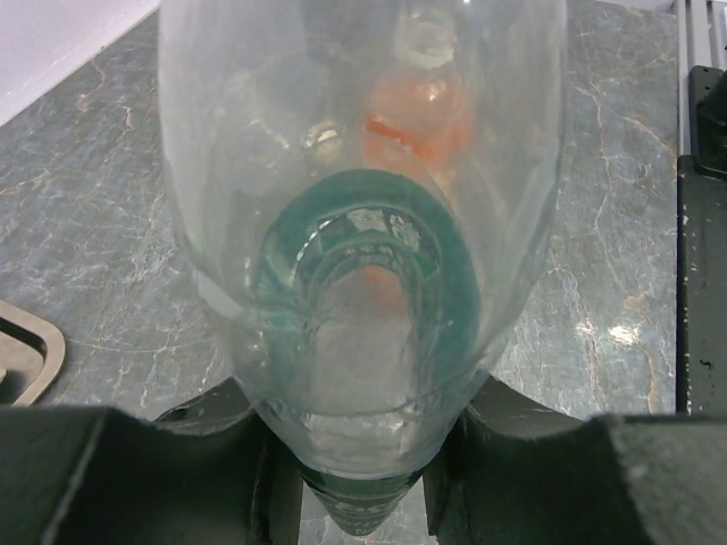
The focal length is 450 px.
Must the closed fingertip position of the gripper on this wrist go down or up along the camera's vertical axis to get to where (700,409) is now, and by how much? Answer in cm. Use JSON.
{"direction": "down", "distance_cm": 8.0}

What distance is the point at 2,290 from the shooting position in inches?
14.53

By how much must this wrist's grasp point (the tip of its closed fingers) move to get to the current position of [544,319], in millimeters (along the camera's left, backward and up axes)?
(-144, -212, -18)

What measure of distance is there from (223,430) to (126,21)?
28.78 inches

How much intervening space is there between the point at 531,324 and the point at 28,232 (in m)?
0.452

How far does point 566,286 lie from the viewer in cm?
38.0

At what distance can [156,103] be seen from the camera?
1.670 ft

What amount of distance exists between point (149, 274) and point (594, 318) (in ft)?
1.234

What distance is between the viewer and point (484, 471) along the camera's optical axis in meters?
0.062

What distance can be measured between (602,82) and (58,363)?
2.106 ft

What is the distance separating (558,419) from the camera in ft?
0.242

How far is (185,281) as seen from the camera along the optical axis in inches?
14.83

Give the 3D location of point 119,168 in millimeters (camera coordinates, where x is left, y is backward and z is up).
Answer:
(255, -450, 108)

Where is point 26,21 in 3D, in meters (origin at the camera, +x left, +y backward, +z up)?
(0.392, -0.505, 0.290)

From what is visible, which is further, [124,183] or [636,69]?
[636,69]

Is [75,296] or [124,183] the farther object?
[124,183]

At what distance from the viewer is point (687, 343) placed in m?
0.352

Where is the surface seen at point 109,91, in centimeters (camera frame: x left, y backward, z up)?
(30.8, -52.1, 21.6)

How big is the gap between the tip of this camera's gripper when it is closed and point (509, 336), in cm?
23.0

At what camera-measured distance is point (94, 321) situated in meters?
0.354

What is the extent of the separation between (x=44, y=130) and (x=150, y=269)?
0.247 meters

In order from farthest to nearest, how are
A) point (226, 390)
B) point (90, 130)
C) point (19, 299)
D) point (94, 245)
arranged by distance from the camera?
point (90, 130), point (94, 245), point (19, 299), point (226, 390)

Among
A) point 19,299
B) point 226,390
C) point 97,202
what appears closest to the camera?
point 226,390

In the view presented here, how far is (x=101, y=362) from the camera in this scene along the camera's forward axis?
0.335 m

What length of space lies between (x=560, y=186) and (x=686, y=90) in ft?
0.853

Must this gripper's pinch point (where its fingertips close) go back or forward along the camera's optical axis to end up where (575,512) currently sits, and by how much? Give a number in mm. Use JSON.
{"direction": "back", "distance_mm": 108}

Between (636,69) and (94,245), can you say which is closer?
(94,245)
